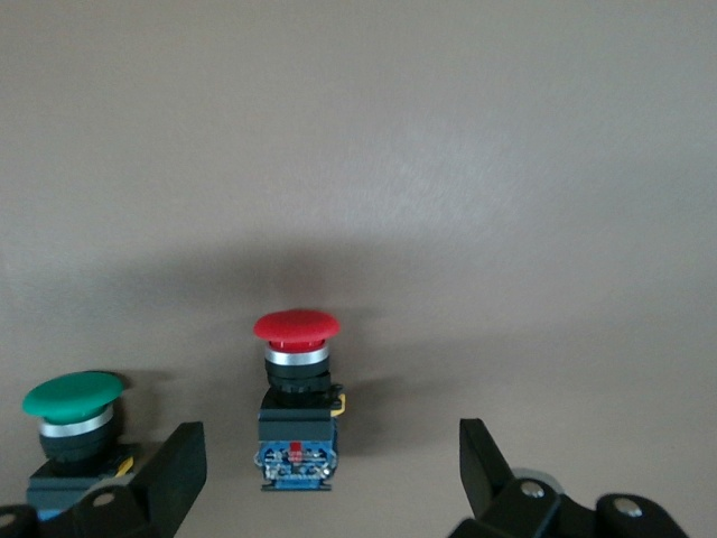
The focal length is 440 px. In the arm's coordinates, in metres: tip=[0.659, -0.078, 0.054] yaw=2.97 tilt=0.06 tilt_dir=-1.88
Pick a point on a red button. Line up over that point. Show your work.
Red button: pixel (295, 392)
Spot straight below the gripper: (337, 388)
Offset right in the image ≈ -0.020 m
Offset up in the image ≈ 0.002 m
Image right, in the arm's axes = (cos(yaw), sin(yaw)) = (cos(2.97), sin(2.97)) = (-0.985, 0.171)
Image up, in the arm's axes = (-sin(yaw), cos(yaw)) = (-0.171, -0.985)
Move = offset right · image right + offset up · image up = -0.020 · (-0.985, 0.171) + 0.002 · (-0.171, -0.985) = (0.019, -0.005) m
Target = tip + move = (0.659, -0.078) + (0.019, -0.005) = (0.678, -0.083) m
Distance to move = √(0.019² + (-0.005)²) = 0.01965 m
Lined up before the move (within 0.02 m)? 0.01965 < 0.02, so yes
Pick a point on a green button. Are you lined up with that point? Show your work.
Green button: pixel (74, 416)
Spot straight below the gripper: (337, 388)
Offset right in the image ≈ -0.120 m
Offset up in the image ≈ -0.008 m
Image right, in the arm's axes = (cos(yaw), sin(yaw)) = (cos(2.97), sin(2.97)) = (-0.985, 0.171)
Image up, in the arm's axes = (-sin(yaw), cos(yaw)) = (-0.171, -0.985)
Move = offset right · image right + offset up · image up = -0.120 · (-0.985, 0.171) + (-0.008) · (-0.171, -0.985) = (0.120, -0.013) m
Target = tip + move = (0.659, -0.078) + (0.120, -0.013) = (0.779, -0.091) m
Distance to move = √(0.120² + (-0.013)²) = 0.121 m
Lined up (within 0.02 m)? 0.121 ≥ 0.02, so no
